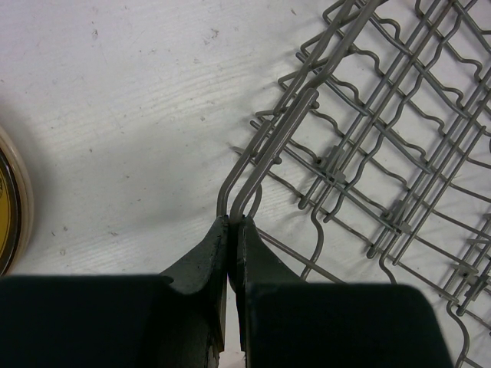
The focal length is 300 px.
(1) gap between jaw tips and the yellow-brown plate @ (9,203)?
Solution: That's about 0.128 metres.
